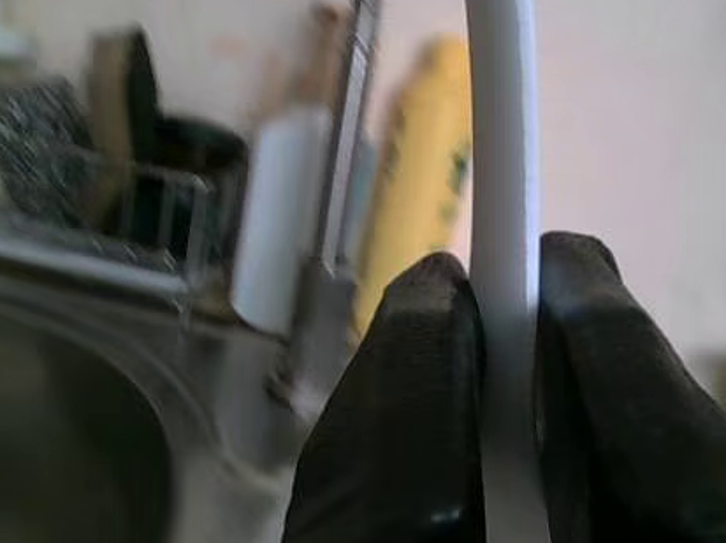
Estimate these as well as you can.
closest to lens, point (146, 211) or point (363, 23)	Point (363, 23).
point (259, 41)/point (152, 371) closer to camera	Point (152, 371).
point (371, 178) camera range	40.3 centimeters.
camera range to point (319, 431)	6.6 centimeters.
